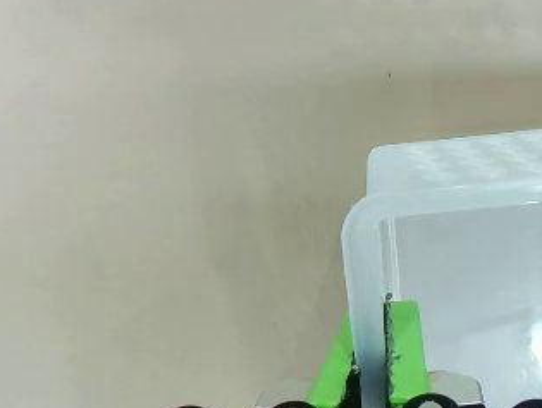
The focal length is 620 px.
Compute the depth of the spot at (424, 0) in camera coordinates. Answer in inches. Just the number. 7.5
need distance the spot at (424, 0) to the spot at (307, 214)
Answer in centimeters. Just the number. 8.6
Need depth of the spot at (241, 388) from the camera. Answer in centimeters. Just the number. 25.9
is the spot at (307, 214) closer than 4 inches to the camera no
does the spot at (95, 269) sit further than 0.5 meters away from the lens no
